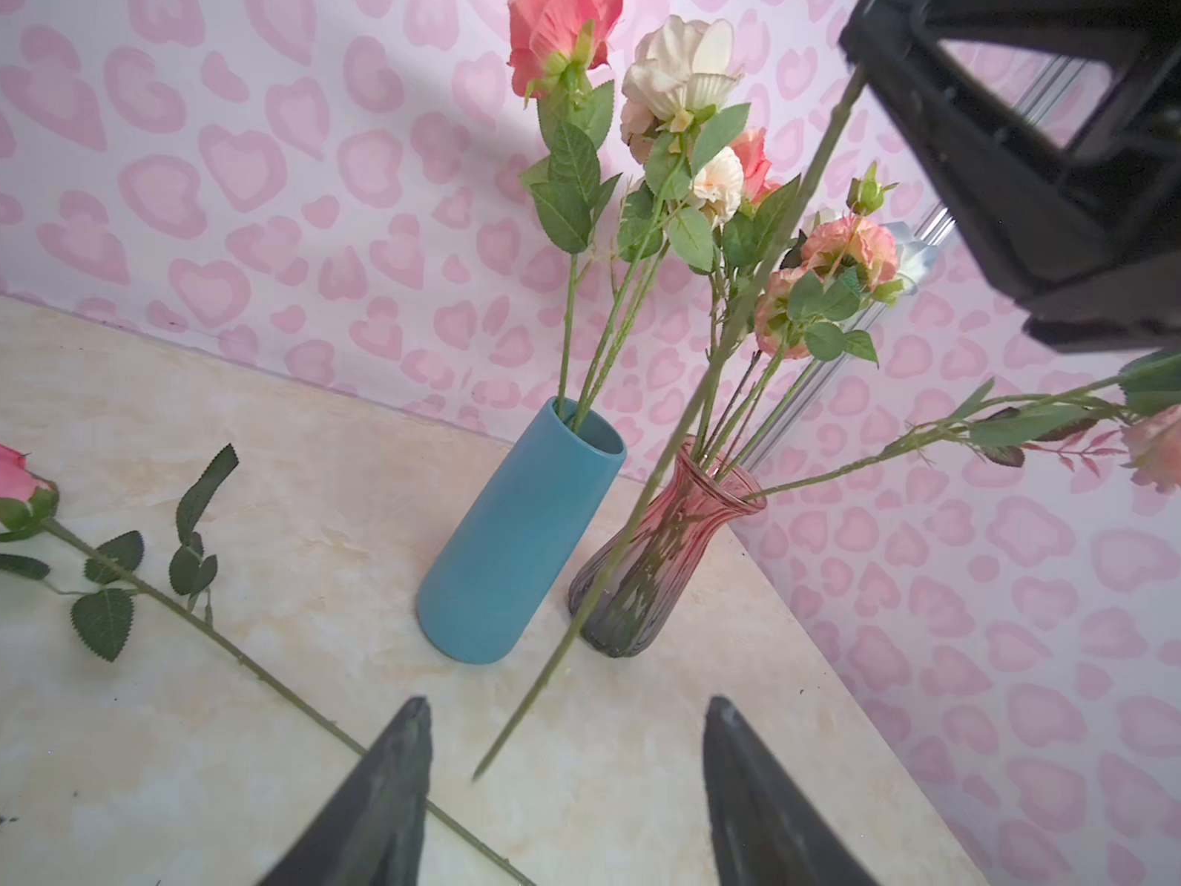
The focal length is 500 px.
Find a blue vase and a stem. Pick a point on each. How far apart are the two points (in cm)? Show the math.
Blue vase: at (515, 538), depth ≈ 36.9 cm
Stem: at (56, 528), depth ≈ 33.1 cm
Difference in the image plane ≈ 30.2 cm
Depth difference = 36.9 − 33.1 = 3.8 cm
Total distance = √(difference in the image plane² + depth difference²) = √(30.2² + 3.8²) = 30.4 cm
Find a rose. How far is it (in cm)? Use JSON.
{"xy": [550, 40], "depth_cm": 33.2}
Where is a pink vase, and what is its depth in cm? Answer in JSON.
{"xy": [698, 504], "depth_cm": 45.2}
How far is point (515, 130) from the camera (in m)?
0.561
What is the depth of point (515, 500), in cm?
36.5
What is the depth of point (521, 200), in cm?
60.5
